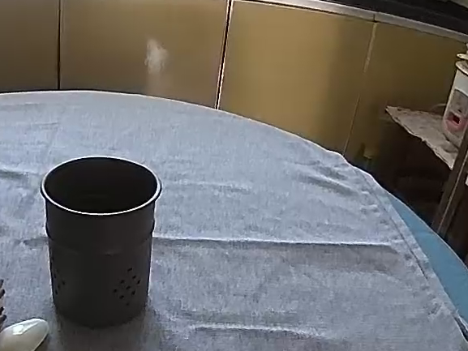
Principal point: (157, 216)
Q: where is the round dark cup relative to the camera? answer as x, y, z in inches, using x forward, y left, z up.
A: (14.5, 2.0, 1.4)
